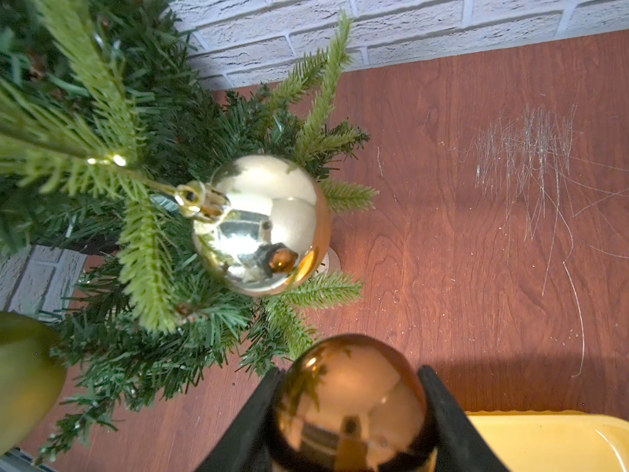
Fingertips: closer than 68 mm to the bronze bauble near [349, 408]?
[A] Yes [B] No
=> A
